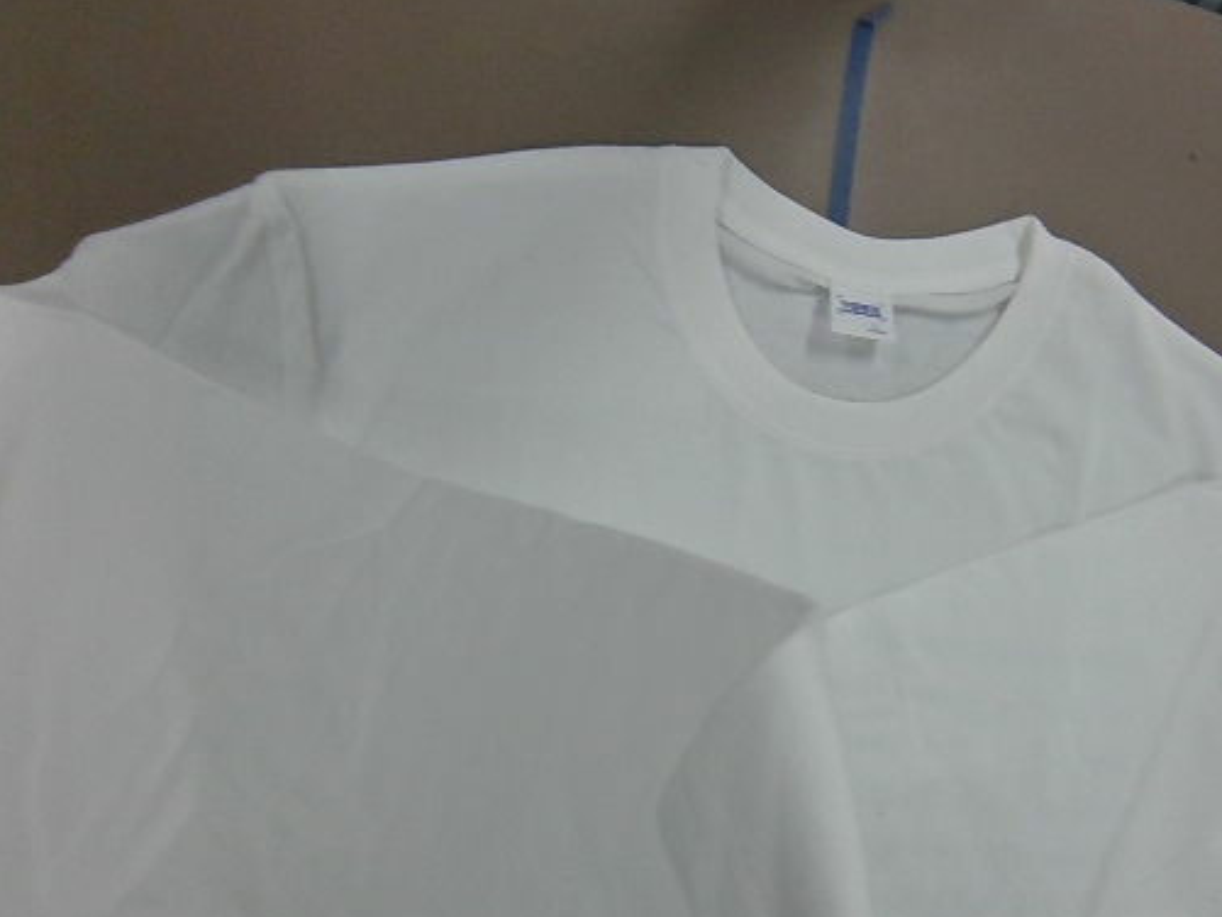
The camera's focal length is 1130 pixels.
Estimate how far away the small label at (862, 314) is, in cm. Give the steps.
Actual size ≈ 2.8 cm
Edges: (830, 309), (890, 319)
Size in the image = √((890 - 830)² + (319 - 309)²) = 61 px
Depth = focal length · actual size / size in the image = 1130 · 2.8 / 61 = 51.9 cm
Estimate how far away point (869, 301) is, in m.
0.503
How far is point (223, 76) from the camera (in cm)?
41.7
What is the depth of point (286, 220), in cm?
42.2
